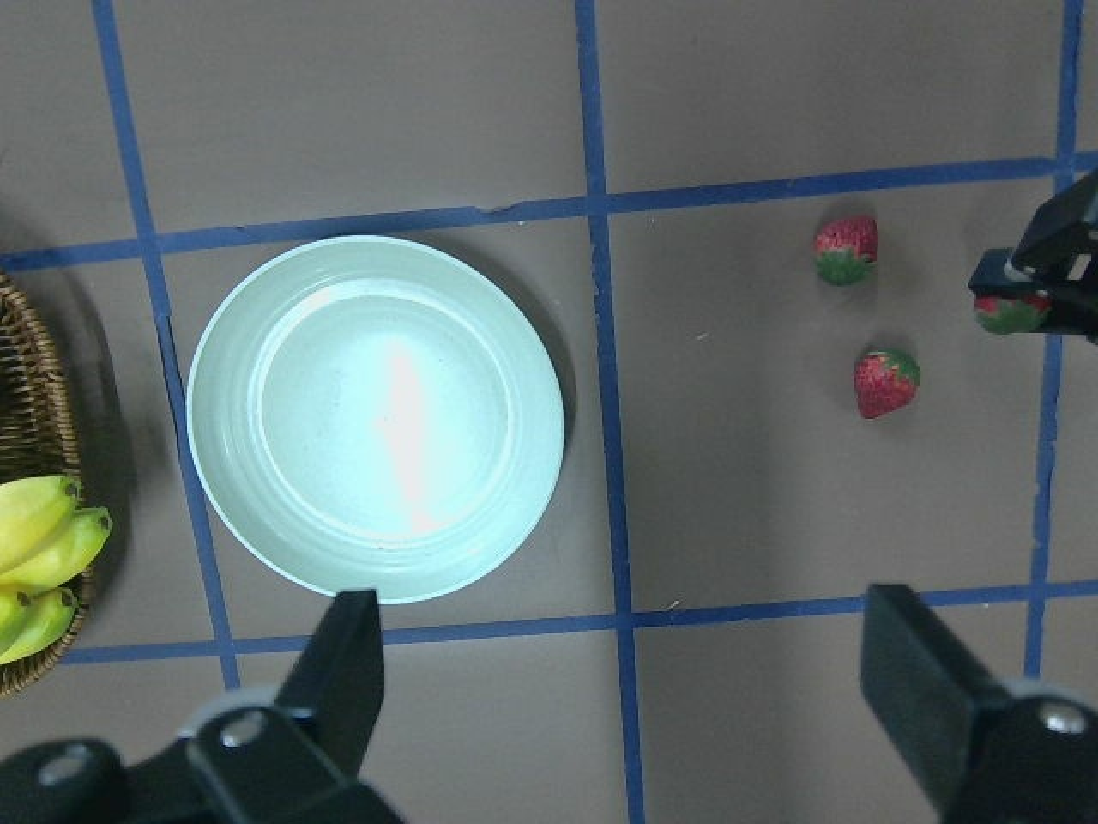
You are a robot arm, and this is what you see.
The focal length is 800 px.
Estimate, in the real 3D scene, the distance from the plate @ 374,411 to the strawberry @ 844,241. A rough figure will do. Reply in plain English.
The strawberry @ 844,241 lies at a distance from the plate @ 374,411 of about 26cm.

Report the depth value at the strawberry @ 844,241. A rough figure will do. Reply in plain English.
From the viewpoint of this photo, the strawberry @ 844,241 is 39cm away.

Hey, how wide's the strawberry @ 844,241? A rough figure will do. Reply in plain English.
A gripper closing on the strawberry @ 844,241 needs an opening of about 3cm.

